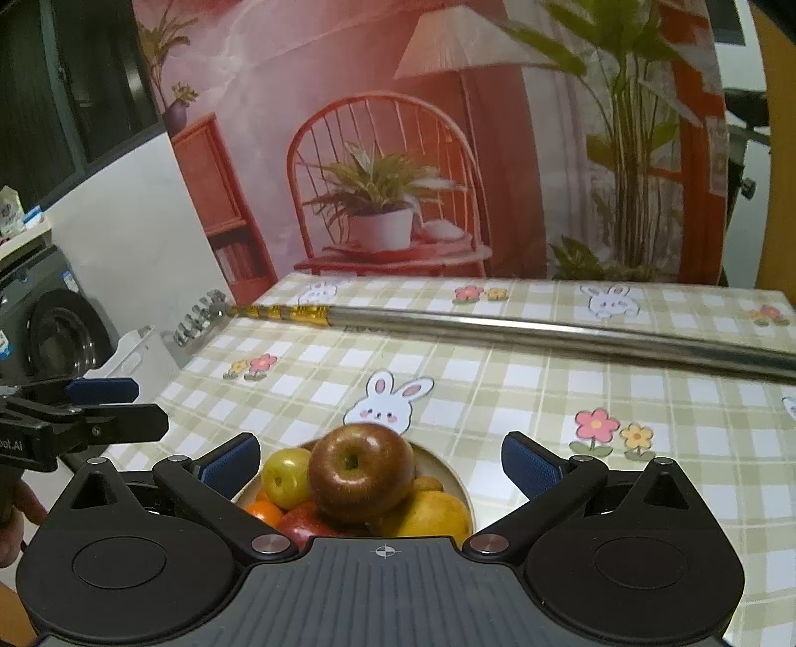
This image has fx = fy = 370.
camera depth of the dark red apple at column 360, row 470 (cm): 20.0
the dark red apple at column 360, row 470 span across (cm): 6.3
